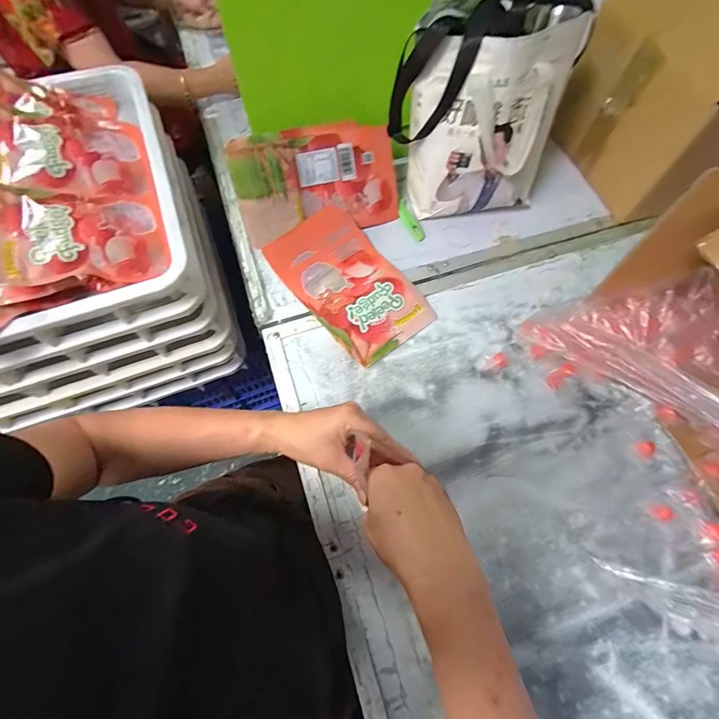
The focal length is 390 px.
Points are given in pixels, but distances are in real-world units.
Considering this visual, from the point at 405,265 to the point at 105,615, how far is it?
67.9 centimetres

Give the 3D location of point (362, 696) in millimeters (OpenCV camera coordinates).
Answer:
(3, 382, 441)

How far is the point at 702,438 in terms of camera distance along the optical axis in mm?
541

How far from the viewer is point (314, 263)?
0.67 meters

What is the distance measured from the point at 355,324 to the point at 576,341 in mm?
329

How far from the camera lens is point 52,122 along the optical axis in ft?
1.86

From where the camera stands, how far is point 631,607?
0.47 m

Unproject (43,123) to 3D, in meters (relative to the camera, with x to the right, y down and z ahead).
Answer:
(-0.459, -0.343, 0.564)

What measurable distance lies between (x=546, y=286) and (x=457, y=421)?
0.30 metres

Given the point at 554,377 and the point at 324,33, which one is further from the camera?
the point at 324,33

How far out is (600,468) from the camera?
1.782ft

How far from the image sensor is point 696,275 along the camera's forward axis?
53.1cm

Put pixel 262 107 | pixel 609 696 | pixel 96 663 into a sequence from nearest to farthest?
1. pixel 609 696
2. pixel 96 663
3. pixel 262 107

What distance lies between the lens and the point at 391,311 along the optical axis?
637mm

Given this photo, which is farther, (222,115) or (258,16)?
(222,115)

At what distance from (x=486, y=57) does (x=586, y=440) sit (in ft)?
1.76

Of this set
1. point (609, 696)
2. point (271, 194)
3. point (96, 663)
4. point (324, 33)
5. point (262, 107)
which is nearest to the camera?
point (609, 696)

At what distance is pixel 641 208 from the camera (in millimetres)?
692

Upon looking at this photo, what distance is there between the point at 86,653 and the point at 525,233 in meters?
0.92

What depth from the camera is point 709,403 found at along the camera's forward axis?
472 mm

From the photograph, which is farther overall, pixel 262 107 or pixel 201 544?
pixel 262 107

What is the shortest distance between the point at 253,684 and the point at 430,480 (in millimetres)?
411

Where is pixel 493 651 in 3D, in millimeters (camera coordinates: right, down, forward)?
(85, 184, 244)
